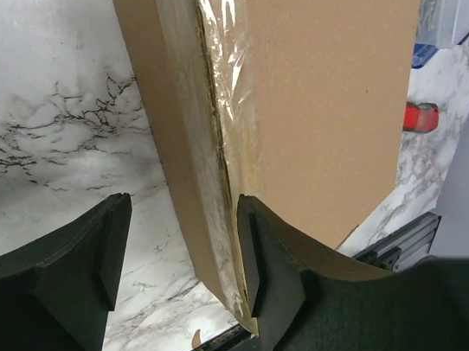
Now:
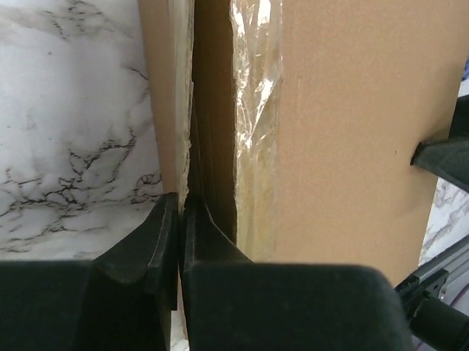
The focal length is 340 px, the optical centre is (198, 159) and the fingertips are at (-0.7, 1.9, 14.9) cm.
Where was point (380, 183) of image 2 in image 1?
[355, 122]
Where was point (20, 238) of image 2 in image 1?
[59, 150]
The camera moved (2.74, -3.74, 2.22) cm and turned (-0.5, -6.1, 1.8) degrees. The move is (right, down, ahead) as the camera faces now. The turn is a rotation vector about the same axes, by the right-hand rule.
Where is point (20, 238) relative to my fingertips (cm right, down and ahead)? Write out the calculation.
Match in image 1: (59, 150)
Lens distortion: small
Without the rotation = (59, 150) rotated by (0.5, 6.1, -1.8) degrees = (99, 151)
Disparity in y = 151 - 238 = -87 px
Pixels from centre = 151 - 159 = -8 px
Depth = (focal length * move down - pixels from centre * move ahead) / disparity = (340 * (-3.74) - (-8) * 2.22) / (-87) = (-1271.6 - (-17.76)) / (-87) = -1253.84 / (-87) = 14.4 cm
Right of the camera = (x - centre x) * depth / focal length = (20 - 198) * 14.4 / 340 = -7.5 cm
Down from the camera = (y - centre y) * depth / focal length = (238 - 159) * 14.4 / 340 = 3.3 cm
From the fingertips = (right, down, depth) - fingertips = (-7.5, 3.3, 14.4) - (-0.7, 1.9, 14.9) = (-6.8, 1.4, -0.5) cm
Between the fingers? no
